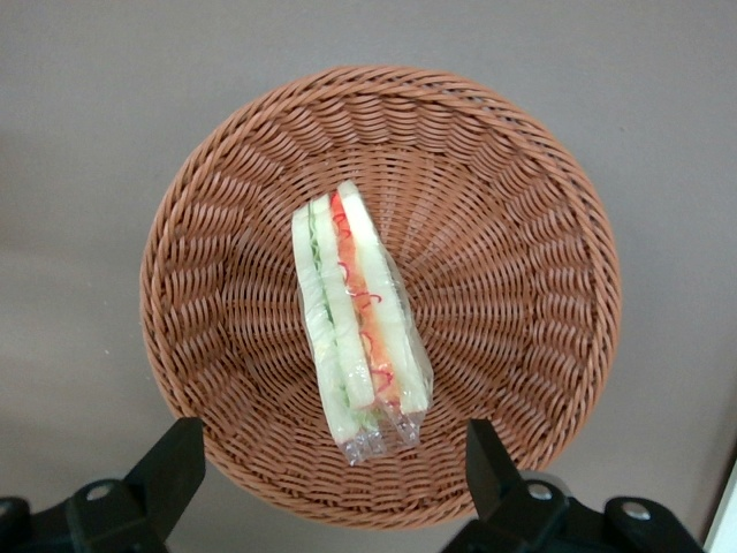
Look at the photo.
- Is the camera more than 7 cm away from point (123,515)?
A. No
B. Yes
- B
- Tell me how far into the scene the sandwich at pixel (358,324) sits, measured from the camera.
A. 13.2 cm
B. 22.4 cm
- B
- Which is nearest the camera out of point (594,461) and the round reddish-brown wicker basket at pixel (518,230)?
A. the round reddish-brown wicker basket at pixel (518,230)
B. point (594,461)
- A
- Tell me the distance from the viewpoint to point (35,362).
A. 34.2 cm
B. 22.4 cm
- A
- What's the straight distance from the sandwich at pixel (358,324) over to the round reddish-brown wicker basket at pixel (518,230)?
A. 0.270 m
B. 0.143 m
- B
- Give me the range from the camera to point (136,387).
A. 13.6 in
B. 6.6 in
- A
